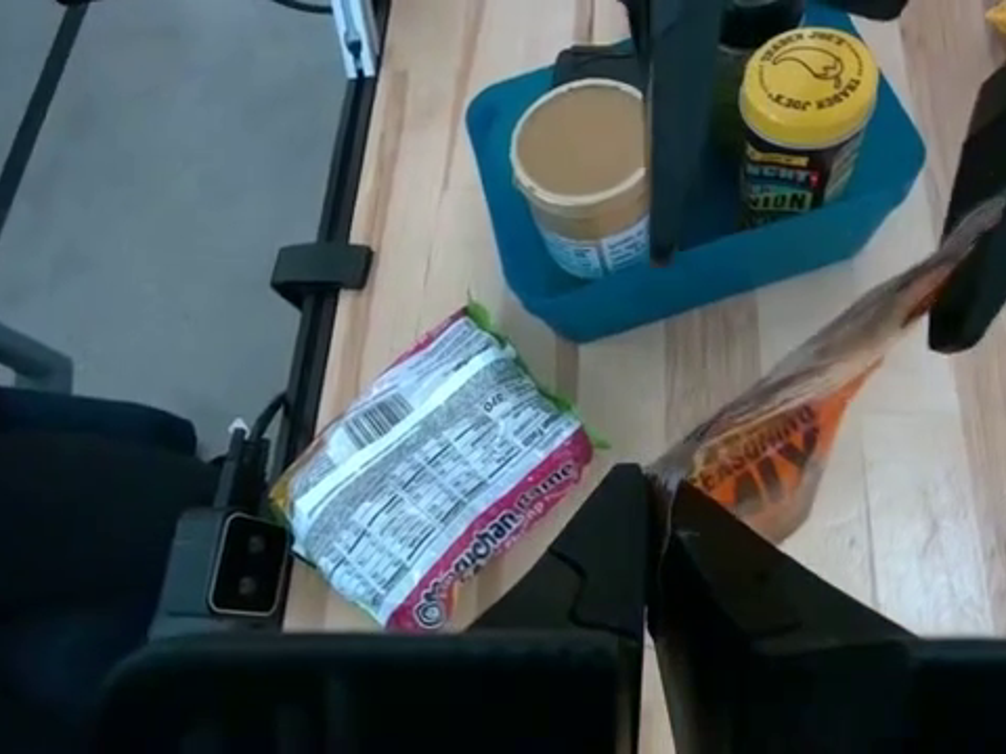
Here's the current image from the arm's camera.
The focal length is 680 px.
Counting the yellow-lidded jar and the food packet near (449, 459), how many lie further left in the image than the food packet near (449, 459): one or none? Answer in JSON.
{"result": "none"}
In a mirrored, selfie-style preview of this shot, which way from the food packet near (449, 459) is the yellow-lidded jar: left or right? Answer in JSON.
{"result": "left"}
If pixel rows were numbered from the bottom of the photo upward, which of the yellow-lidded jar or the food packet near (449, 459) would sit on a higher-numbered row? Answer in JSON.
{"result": "the yellow-lidded jar"}
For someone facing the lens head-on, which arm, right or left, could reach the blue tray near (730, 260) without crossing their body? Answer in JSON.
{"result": "left"}
